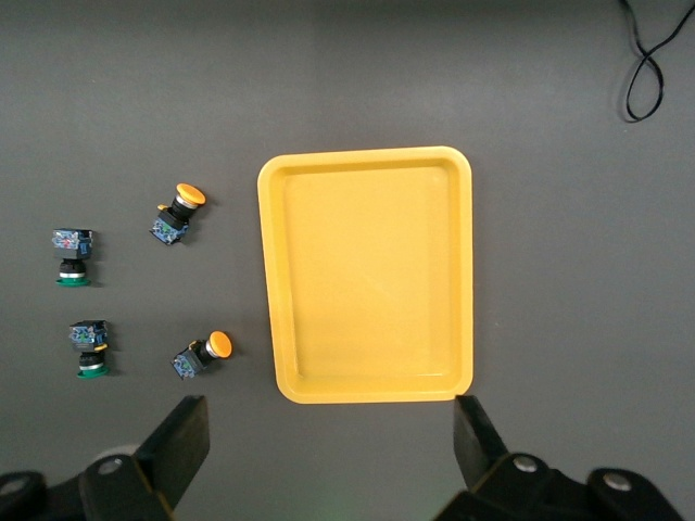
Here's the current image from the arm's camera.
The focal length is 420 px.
the yellow buttons at (175, 214) distance from the yellow tray at (367, 276) - 0.27 m
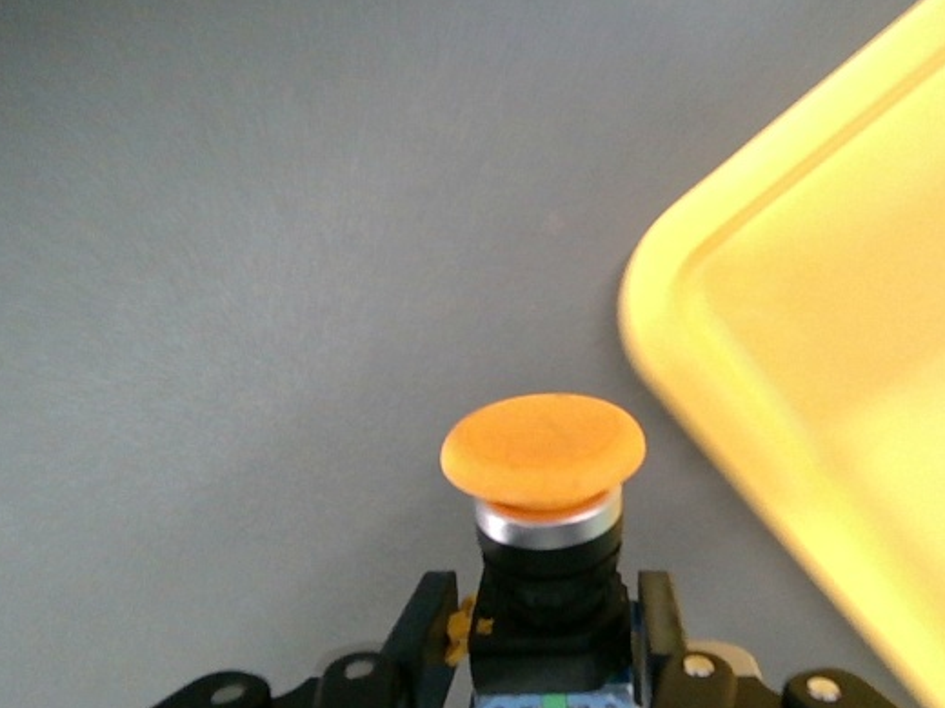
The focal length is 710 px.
the yellow tray at (900, 351) distance from the yellow button at (542, 454) - 0.17 m
